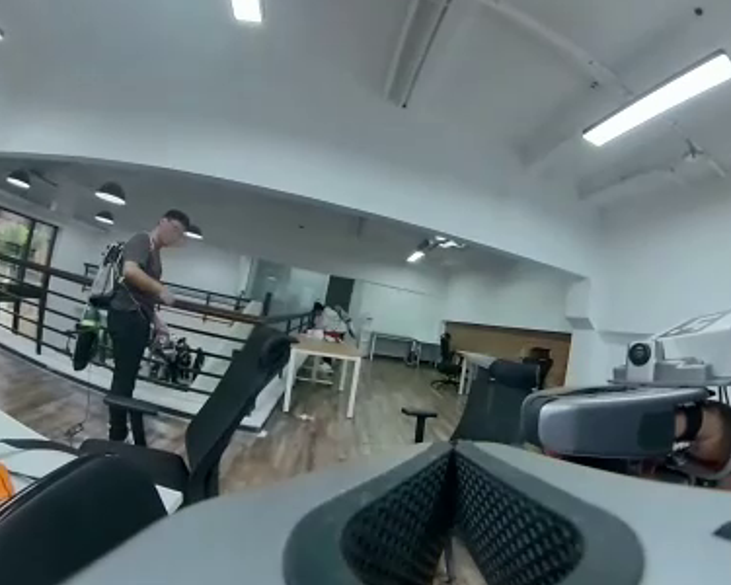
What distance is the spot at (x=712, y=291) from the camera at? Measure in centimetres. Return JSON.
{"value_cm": 143.1}
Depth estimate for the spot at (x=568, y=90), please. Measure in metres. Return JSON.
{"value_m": 1.849}
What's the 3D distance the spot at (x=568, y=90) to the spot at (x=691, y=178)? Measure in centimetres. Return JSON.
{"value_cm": 155.5}
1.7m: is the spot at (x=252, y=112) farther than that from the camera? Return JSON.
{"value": true}
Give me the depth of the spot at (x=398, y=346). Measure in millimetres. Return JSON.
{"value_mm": 5691}
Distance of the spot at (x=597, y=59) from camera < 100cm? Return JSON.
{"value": false}
